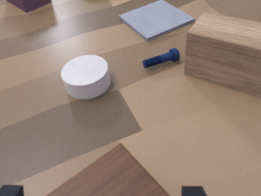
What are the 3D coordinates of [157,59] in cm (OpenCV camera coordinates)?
(2.5, -3.5, 23.0)

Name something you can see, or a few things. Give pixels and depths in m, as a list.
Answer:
- cap (86,76): 0.210 m
- bolt (162,58): 0.230 m
- block (233,53): 0.186 m
- tile (156,19): 0.288 m

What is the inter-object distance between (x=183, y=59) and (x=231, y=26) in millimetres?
57

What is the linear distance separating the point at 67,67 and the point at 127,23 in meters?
0.106

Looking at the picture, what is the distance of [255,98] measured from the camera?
199 mm

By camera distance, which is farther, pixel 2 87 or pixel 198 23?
pixel 2 87

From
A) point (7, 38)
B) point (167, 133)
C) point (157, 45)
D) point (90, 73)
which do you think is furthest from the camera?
point (7, 38)

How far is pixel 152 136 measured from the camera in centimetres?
18.2

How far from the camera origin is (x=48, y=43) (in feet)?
0.925

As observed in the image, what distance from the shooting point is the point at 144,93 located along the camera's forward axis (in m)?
0.214

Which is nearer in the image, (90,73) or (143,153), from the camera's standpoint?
(143,153)

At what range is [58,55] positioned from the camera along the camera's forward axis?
26.5 cm

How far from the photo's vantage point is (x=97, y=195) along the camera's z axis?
0.424 feet

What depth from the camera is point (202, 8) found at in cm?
30.4

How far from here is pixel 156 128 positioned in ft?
0.614

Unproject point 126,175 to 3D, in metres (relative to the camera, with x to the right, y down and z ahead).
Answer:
(-0.002, 0.041, 0.136)

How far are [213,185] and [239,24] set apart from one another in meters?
0.121

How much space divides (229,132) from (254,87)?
4.4 centimetres
